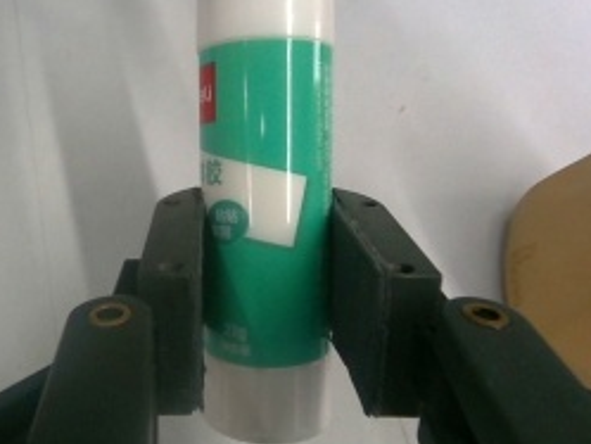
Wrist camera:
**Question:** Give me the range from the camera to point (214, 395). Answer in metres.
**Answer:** It's 0.093 m away.

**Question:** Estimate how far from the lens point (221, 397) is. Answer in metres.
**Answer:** 0.092 m.

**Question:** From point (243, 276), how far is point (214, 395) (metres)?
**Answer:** About 0.023 m, straight-line.

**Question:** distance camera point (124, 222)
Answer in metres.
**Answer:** It's 0.155 m away.

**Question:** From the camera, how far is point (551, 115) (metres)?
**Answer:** About 0.252 m from the camera.

